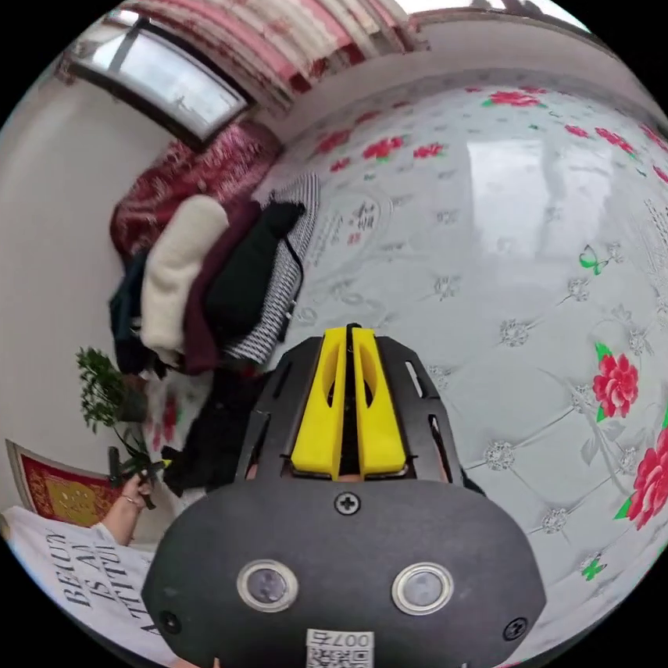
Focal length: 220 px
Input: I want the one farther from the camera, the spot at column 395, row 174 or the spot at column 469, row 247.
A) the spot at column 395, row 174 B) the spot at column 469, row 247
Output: A
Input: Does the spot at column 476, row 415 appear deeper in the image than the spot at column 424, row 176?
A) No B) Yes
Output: A
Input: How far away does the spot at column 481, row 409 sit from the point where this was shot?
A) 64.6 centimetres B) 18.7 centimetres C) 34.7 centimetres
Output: B
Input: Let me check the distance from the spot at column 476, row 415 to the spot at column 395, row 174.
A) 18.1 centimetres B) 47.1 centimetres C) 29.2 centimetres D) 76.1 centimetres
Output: B
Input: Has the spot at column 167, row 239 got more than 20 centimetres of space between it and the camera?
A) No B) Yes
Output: B
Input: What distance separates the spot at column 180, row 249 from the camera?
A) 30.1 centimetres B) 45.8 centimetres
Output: A
